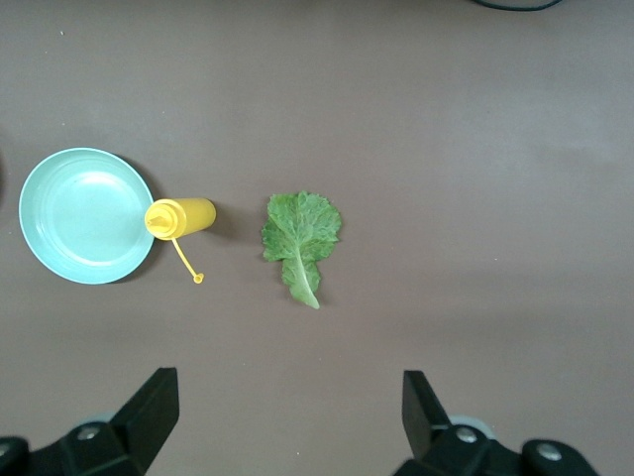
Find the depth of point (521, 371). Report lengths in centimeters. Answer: 61.2cm
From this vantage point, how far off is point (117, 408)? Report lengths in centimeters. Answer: 62.2cm
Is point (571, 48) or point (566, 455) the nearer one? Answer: point (566, 455)
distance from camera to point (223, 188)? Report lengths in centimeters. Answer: 57.3cm
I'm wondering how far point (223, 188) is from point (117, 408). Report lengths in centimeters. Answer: 40.1cm
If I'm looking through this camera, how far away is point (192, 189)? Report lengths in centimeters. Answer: 57.3cm
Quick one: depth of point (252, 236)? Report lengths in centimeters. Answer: 58.3cm
